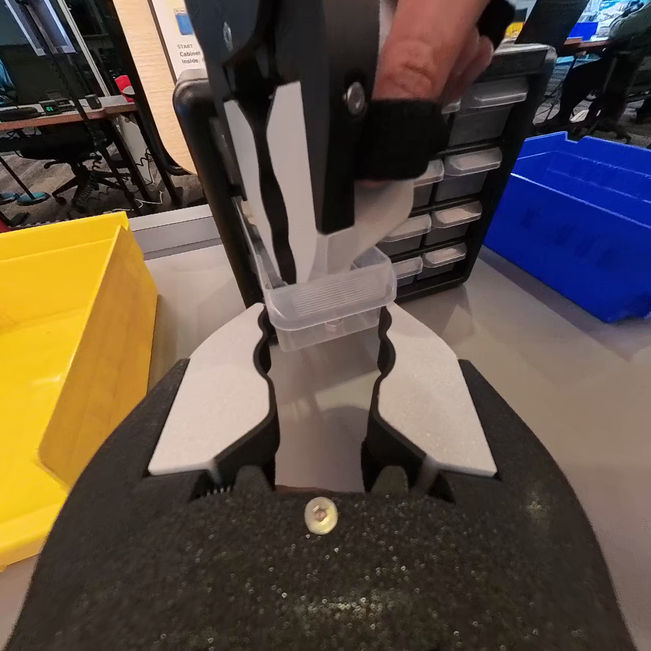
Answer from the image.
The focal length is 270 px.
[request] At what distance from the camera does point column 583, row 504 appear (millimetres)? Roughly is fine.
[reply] The range from the camera to point column 583, row 504 is 186mm.
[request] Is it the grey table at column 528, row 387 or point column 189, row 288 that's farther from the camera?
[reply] Of the pair the grey table at column 528, row 387 and point column 189, row 288, the one farther out is point column 189, row 288.
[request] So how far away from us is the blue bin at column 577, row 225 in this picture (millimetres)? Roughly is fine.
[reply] The depth at the blue bin at column 577, row 225 is 281mm.
